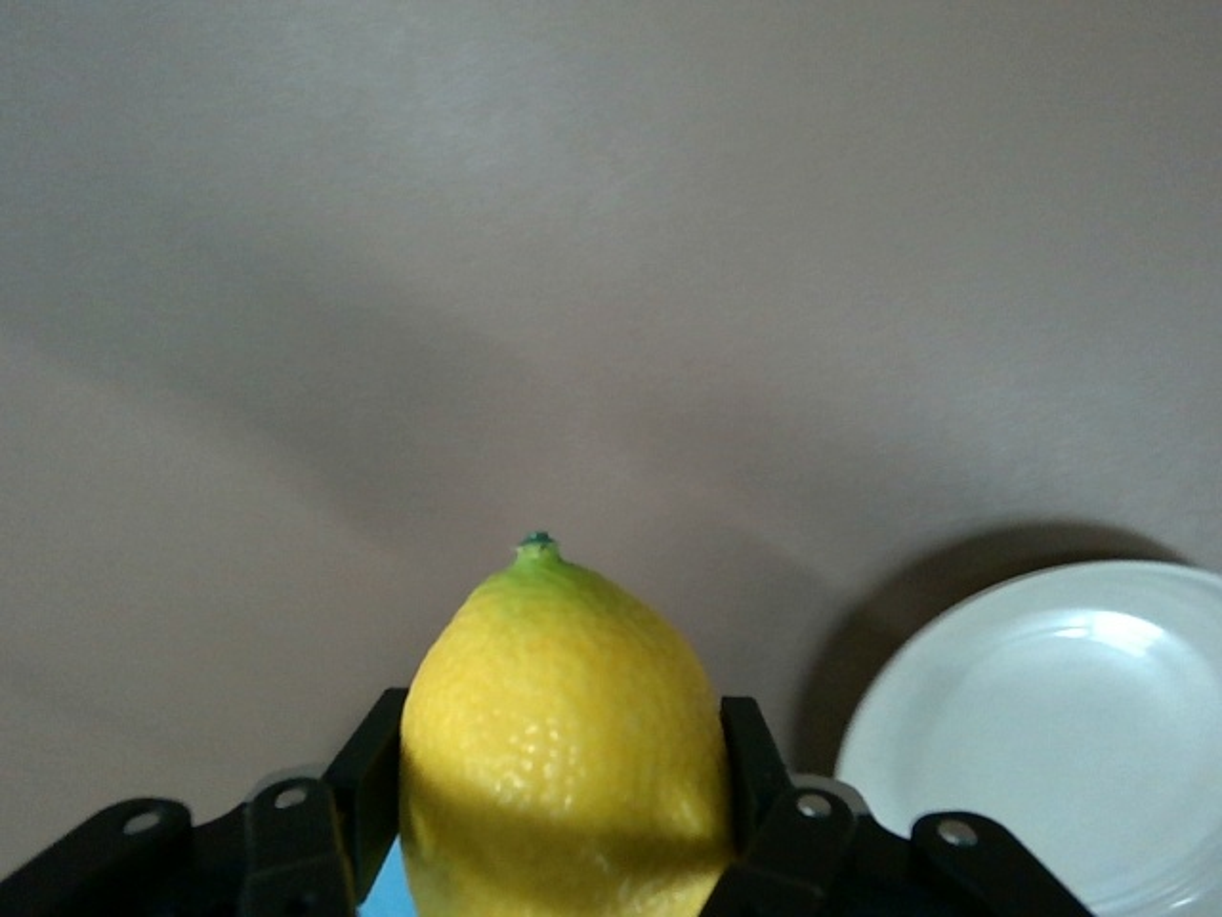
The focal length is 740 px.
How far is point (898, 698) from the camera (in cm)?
29.5
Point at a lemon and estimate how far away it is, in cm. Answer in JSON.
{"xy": [566, 782], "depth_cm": 12.1}
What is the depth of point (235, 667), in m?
0.33
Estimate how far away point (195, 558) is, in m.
0.31
